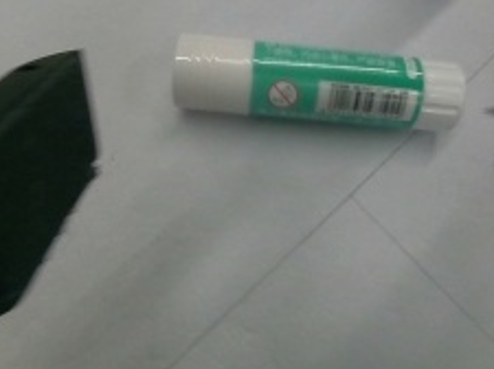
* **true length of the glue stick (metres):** 0.095
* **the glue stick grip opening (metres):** 0.024
